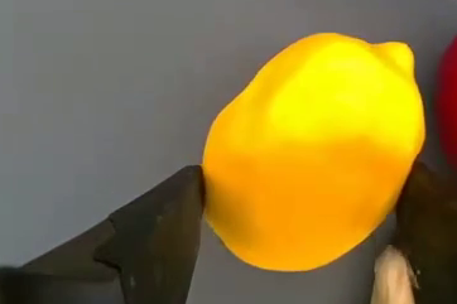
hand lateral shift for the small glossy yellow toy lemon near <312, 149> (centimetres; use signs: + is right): +0.3
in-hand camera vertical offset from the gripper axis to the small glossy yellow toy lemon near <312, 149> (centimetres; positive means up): +1.6
